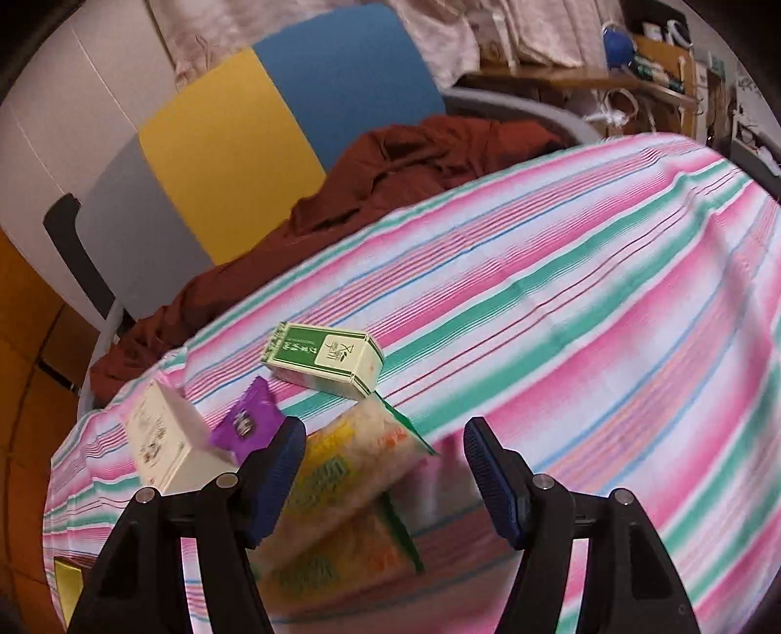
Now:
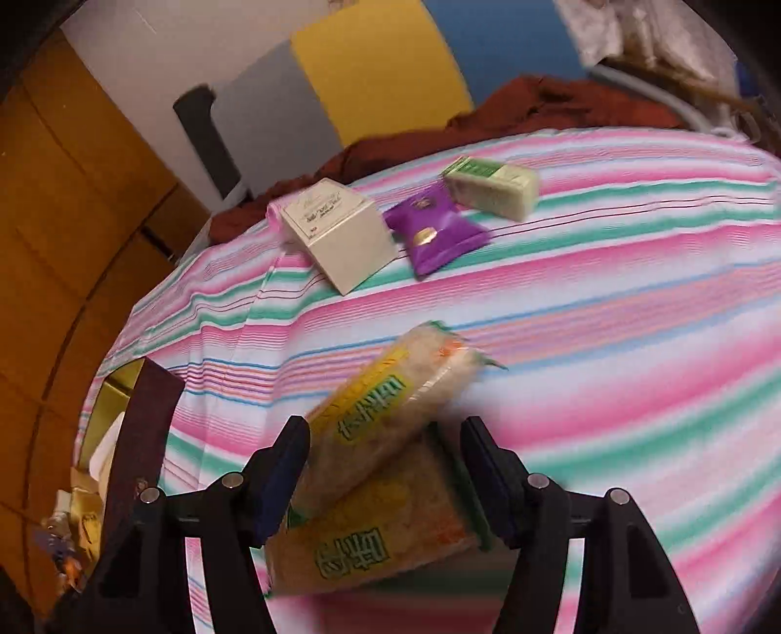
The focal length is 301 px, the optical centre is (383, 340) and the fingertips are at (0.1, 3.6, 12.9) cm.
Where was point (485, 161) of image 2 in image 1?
[308, 326]
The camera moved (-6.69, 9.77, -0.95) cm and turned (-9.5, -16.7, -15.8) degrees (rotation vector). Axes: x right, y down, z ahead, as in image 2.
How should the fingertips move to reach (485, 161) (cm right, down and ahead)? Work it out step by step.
In image 1: (308, 326)
Lens distortion: too large to triangulate
Depth by eye: about 19.8 cm
Right of the camera: about 8.2 cm
Down from the camera: about -14.3 cm
From the fingertips = (right, down, depth) - fingertips = (8.2, -14.3, 19.8) - (0.1, 3.6, 12.9) = (8.1, -17.9, 6.9) cm
If I closed now, would that point be between the fingertips? no
